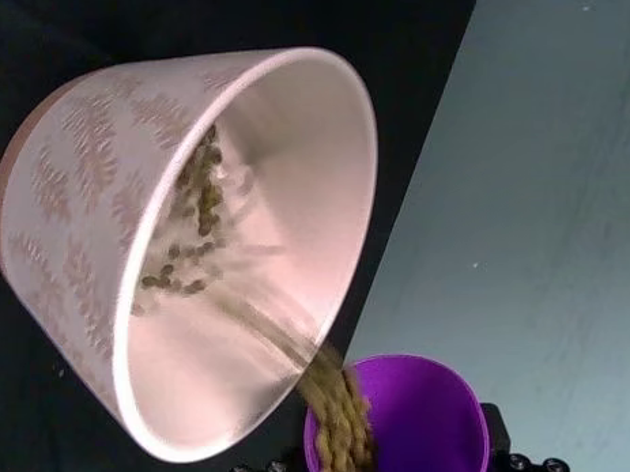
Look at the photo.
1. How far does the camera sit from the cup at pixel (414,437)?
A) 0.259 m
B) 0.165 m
B)
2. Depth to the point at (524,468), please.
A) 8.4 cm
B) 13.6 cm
B)
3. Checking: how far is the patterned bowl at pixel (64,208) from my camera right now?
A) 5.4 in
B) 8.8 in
A)
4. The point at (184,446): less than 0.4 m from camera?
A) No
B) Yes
B)
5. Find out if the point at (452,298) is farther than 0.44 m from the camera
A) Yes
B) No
A)
